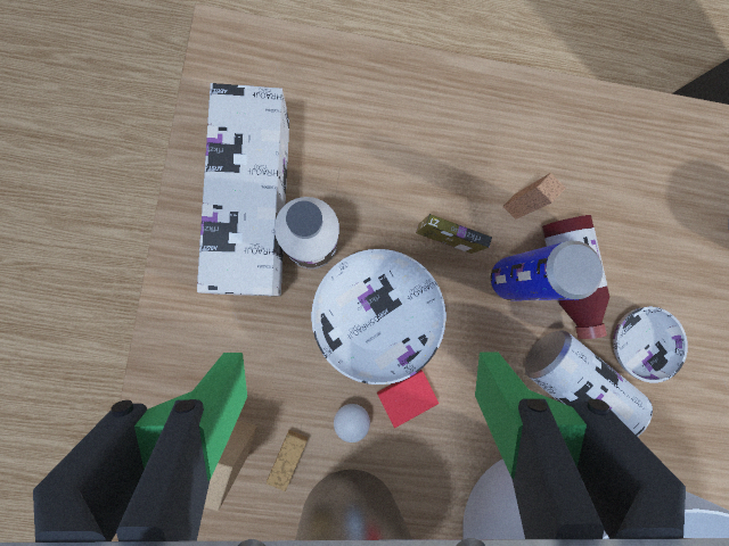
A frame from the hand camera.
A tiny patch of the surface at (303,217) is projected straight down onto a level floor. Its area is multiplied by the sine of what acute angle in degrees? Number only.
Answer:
90
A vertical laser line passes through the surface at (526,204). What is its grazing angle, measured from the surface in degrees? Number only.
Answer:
0
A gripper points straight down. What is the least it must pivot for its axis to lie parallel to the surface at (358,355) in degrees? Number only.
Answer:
60
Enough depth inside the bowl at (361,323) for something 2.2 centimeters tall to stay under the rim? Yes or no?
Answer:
yes
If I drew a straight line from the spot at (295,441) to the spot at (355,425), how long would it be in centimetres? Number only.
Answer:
7.2
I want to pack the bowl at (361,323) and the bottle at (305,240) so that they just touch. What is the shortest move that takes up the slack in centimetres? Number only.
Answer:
1.0
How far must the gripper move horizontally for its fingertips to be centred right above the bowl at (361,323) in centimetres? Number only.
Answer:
4.4
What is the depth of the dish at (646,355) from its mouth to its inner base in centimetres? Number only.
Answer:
1.5
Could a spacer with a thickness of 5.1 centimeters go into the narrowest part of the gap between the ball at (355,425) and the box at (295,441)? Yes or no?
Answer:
no
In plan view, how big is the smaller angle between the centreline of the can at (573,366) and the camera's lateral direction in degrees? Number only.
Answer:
39
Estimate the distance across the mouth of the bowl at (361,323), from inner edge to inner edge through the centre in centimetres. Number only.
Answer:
14.0
